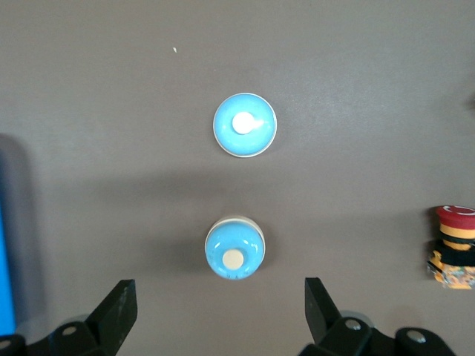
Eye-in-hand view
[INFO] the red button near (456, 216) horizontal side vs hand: right
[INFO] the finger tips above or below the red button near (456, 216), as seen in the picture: below
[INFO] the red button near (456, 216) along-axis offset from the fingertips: 10.6 cm
